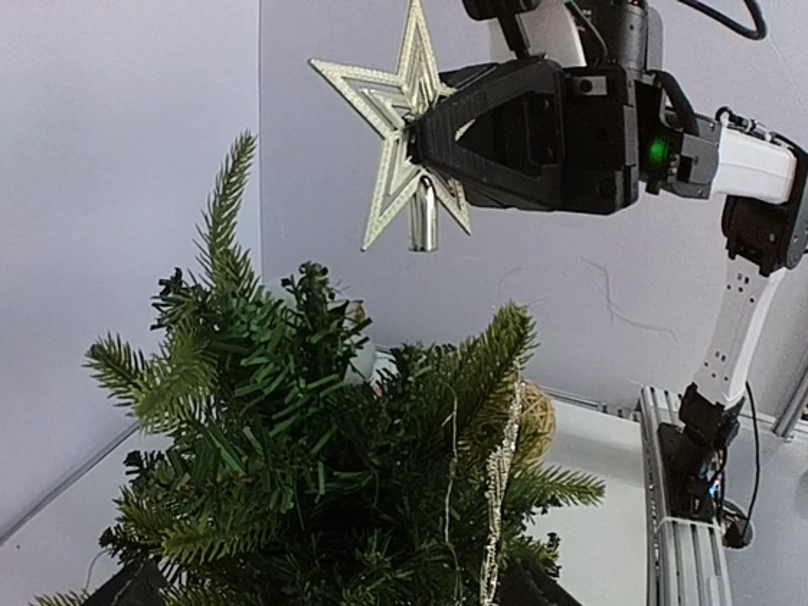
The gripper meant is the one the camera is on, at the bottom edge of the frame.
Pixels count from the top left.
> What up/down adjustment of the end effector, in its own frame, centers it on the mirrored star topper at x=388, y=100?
Up: 9.5 cm
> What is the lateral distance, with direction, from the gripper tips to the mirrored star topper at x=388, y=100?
Right: 1.7 cm
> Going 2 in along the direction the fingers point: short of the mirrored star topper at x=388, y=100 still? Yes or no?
Yes
